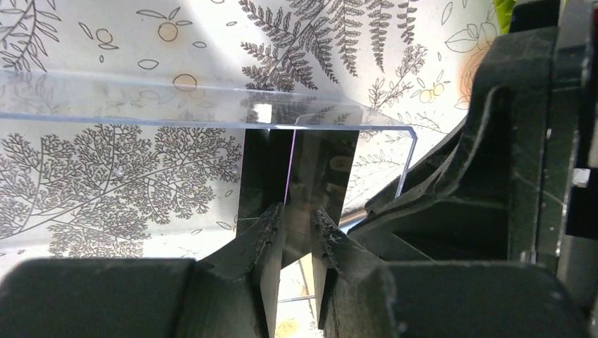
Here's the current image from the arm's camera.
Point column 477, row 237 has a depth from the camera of 0.103 metres.
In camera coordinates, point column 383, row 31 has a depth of 0.171 metres.
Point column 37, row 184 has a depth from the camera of 0.148 metres.
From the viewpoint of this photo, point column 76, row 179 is 0.153 metres away.
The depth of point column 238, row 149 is 0.174 metres.
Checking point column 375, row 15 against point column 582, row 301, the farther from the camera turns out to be point column 375, row 15.
